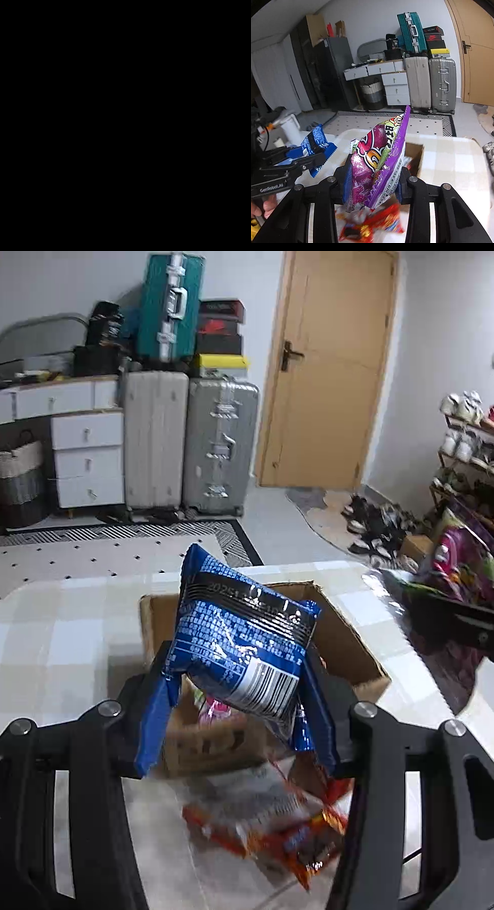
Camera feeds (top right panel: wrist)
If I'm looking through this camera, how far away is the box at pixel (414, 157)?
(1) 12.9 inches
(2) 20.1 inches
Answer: 1
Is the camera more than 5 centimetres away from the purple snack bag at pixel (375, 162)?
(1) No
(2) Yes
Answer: 2
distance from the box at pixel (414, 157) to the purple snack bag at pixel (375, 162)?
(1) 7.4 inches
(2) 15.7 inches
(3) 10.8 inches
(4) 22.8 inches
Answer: 3
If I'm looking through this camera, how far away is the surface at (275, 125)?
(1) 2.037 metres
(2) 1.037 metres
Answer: 2
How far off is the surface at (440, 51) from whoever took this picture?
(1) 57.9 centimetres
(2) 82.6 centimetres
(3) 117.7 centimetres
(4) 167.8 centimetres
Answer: 3
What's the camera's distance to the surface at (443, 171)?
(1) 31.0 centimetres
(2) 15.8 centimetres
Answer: 1
